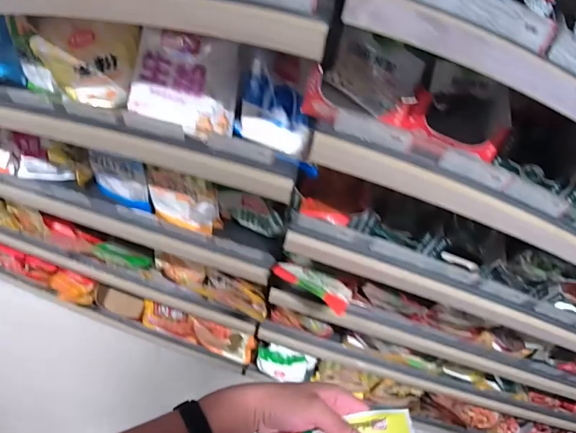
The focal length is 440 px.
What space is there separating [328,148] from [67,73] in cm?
39.3

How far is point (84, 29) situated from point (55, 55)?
5.7 centimetres

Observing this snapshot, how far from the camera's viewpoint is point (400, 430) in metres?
0.39

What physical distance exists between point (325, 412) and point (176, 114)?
0.44 m

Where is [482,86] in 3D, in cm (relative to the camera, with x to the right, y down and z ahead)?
(26.0, -17.3, 52.8)

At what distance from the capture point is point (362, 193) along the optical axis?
27.82 inches

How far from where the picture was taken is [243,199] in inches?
31.04

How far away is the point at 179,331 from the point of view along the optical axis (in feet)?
4.34

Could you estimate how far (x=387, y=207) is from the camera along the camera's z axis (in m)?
0.70

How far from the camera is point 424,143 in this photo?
520 mm

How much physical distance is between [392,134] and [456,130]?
14.6 cm

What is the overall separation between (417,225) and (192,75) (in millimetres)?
413

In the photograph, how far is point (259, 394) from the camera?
40.3cm

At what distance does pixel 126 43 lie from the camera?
571 millimetres

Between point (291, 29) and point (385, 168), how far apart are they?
21.4 centimetres

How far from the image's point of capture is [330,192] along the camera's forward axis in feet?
2.33

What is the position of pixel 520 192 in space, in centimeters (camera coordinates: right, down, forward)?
(30.6, -3.8, 52.4)

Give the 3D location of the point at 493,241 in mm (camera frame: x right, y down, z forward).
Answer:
(351, 33, 697)
